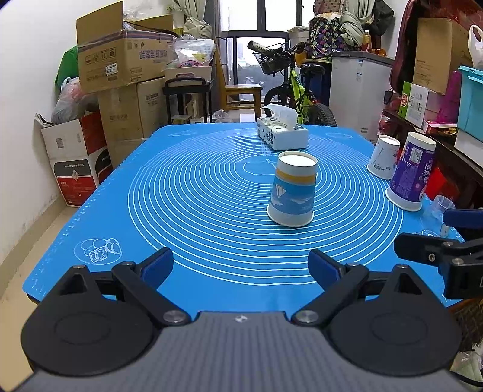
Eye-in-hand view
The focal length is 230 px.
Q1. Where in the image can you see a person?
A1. No person in this image.

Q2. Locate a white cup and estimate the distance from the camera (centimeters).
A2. 382,157, 38 centimeters

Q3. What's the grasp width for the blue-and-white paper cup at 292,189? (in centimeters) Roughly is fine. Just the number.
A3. 5

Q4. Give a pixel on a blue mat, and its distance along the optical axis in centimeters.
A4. 187,217, 31 centimeters

